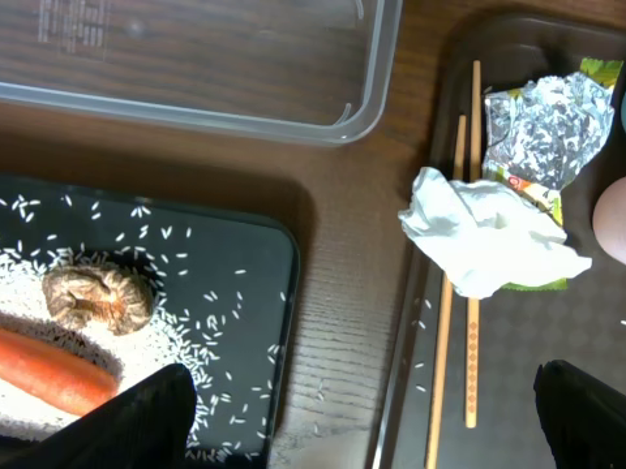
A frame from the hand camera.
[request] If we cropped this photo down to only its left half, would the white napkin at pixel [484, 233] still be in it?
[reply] No
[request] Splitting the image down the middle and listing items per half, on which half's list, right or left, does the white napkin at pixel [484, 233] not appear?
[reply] Left
